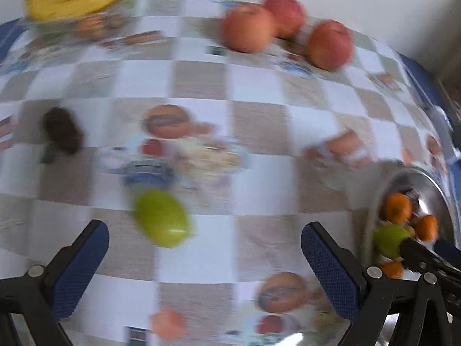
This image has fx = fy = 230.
Which piece, right or left, would the smooth lime-green oval fruit at (162, 218) land in if the picture were sliced top to bottom at a point between the smooth lime-green oval fruit at (162, 218) and the dark brown wrinkled fruit at (59, 125)?
=> right
To slide the smooth lime-green oval fruit at (162, 218) away from the green fruit at (388, 238), which way should I push it, right or left, from the camera's view?
=> left
Mirror this picture across its horizontal midline: is the green fruit at (388, 238) now right or left of centre?
=> right
With a gradient filter shading the lower part of the frame, which of the dark brown wrinkled fruit at (59, 125) or the smooth lime-green oval fruit at (162, 218) receives heavier shading?
=> the smooth lime-green oval fruit
To put the dark brown wrinkled fruit at (59, 125) at the image centre by sliding the object itself, should it move left or right?
=> right
